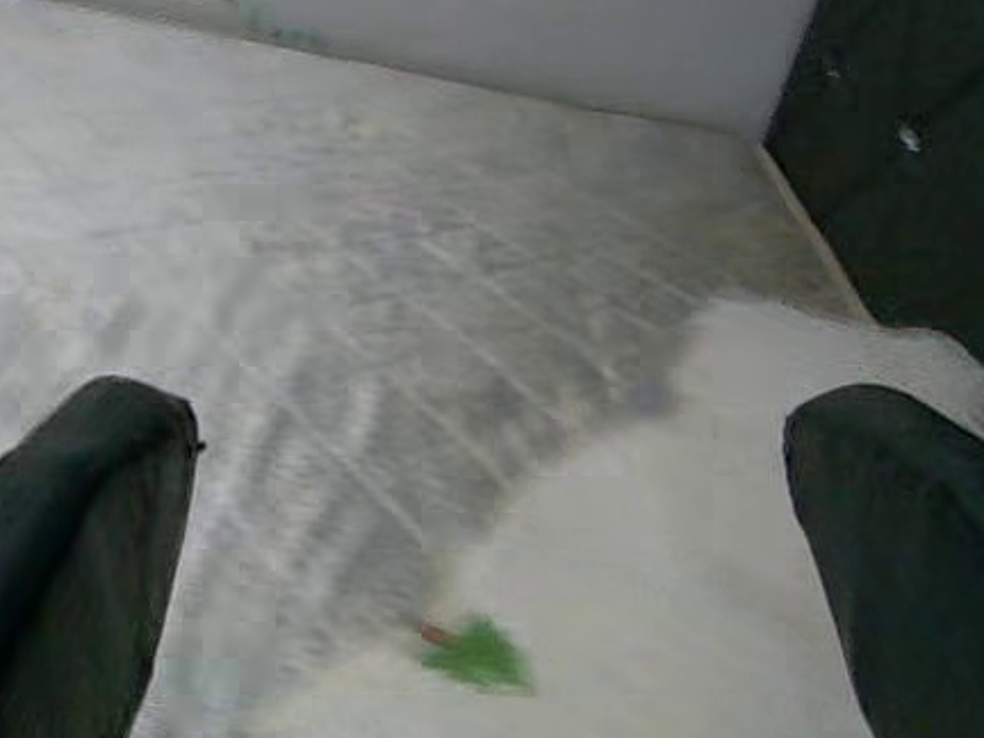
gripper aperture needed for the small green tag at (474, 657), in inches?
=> Around 1.5in
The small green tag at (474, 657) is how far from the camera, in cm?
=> Around 37.5cm
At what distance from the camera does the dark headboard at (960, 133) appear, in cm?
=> Around 88.1cm
